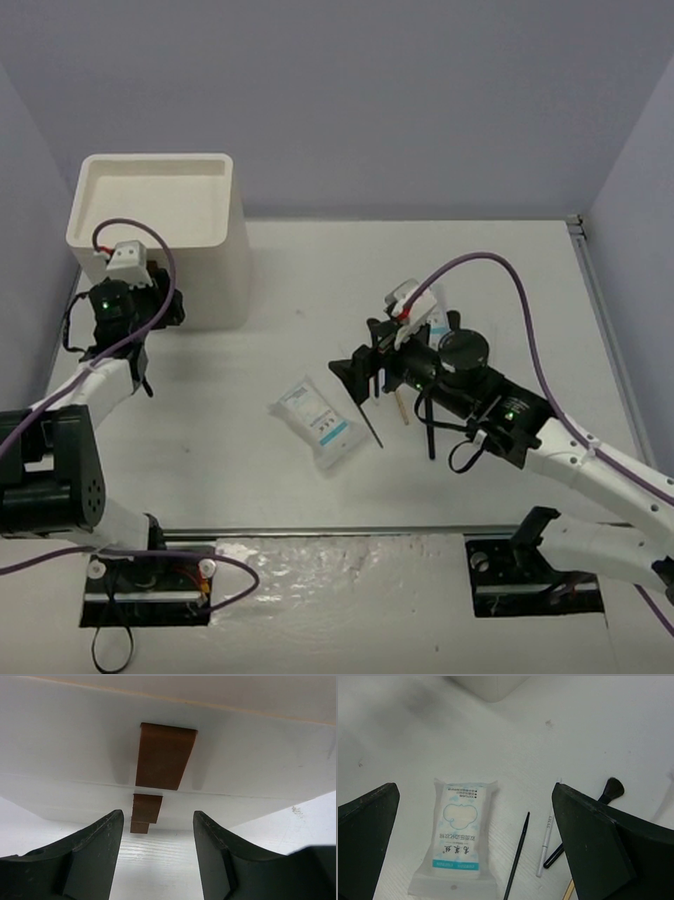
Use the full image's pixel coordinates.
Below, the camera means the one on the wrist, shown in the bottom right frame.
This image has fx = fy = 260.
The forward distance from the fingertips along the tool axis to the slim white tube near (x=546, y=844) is 6 cm.
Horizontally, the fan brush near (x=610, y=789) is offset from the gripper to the right.
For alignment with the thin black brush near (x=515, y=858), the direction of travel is right.
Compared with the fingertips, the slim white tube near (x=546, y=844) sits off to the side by 10 cm to the right.
